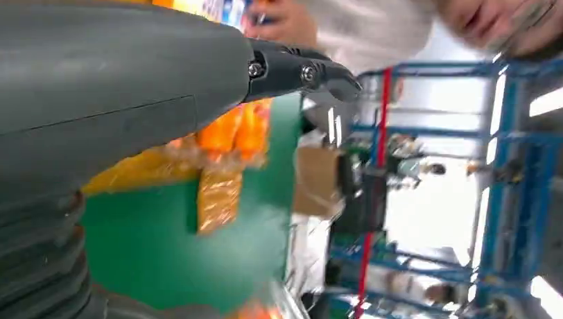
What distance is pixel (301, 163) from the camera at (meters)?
Maybe 0.805 m.

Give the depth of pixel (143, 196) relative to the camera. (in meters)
I'd estimate 0.357 m.

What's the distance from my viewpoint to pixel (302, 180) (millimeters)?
Looks like 810 mm.

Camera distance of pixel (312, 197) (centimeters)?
Maybe 80.8 cm.

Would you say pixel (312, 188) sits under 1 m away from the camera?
Yes.

